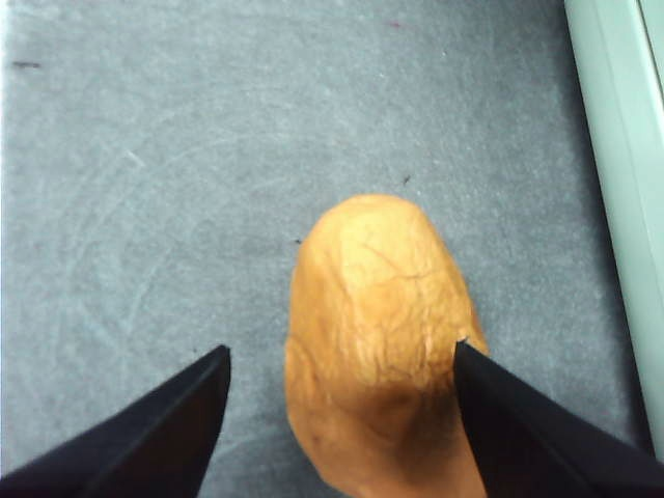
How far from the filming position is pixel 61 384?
0.487 feet

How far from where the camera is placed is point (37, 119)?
0.165 m

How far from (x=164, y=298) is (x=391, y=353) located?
0.085 metres

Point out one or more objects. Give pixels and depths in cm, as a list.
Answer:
- potato [374,312]: 11.8 cm

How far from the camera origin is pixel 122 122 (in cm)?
17.0

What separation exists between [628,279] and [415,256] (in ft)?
0.279

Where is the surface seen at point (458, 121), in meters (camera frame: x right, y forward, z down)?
(0.049, 0.193, -0.052)

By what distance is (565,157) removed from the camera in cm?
19.8

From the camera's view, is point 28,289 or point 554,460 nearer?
point 554,460

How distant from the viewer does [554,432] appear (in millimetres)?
79

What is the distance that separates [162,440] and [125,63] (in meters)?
0.145

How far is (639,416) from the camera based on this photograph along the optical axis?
179 millimetres

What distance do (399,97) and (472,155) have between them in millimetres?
38

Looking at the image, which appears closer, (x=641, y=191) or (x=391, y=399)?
(x=391, y=399)

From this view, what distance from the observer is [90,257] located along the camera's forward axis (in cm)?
15.8

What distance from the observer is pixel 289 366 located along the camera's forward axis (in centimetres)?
13.7

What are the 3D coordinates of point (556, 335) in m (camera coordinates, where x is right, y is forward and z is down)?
(0.083, 0.180, 0.034)

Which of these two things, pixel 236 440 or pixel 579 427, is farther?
pixel 236 440
